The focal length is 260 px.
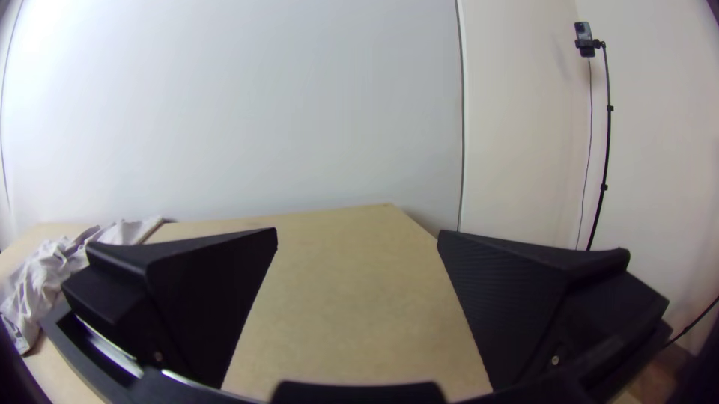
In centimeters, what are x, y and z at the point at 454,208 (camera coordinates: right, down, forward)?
(29.0, 11.4, 73.7)

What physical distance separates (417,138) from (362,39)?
0.936 ft

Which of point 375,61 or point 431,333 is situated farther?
point 375,61

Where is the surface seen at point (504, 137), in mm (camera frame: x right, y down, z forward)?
(469, -108, 727)

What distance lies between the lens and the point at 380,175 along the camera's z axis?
2.103ft

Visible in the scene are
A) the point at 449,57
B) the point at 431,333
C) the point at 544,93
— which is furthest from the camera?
the point at 544,93

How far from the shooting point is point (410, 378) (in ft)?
0.527

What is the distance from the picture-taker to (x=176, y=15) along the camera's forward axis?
0.404m

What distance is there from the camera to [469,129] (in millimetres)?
683

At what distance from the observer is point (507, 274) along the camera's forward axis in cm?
5.9

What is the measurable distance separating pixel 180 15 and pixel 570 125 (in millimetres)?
1370

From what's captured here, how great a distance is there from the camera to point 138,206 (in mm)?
468

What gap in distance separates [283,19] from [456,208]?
0.698m

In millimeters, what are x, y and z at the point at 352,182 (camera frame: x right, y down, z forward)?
(-14, 29, 625)

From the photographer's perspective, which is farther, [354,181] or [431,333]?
[354,181]

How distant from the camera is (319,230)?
0.462 metres

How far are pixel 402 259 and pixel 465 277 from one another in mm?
291

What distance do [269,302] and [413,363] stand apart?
0.177 meters

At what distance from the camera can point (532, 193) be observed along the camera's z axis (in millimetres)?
833

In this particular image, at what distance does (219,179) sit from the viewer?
0.529 metres

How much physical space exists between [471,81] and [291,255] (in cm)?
63.1

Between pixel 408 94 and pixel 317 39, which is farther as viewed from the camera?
pixel 408 94

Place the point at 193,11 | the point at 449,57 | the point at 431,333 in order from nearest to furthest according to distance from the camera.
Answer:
the point at 431,333
the point at 193,11
the point at 449,57
